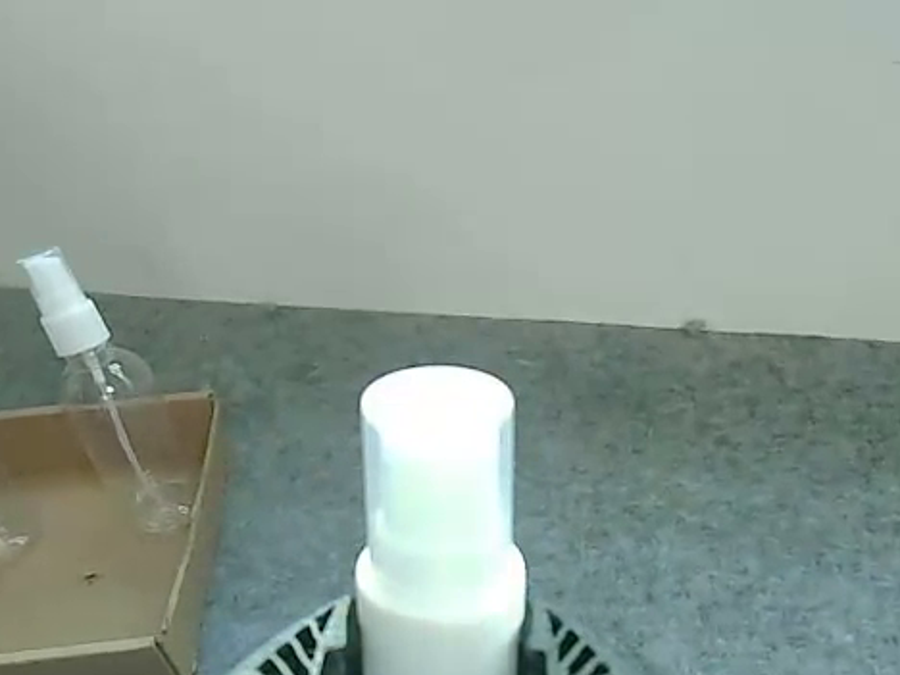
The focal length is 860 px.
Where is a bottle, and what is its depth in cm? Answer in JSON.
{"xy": [120, 414], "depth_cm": 37.8}
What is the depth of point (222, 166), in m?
0.494
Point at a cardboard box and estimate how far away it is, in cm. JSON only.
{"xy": [89, 620], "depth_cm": 39.5}
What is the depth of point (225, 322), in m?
0.544
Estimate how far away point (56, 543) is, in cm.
42.8
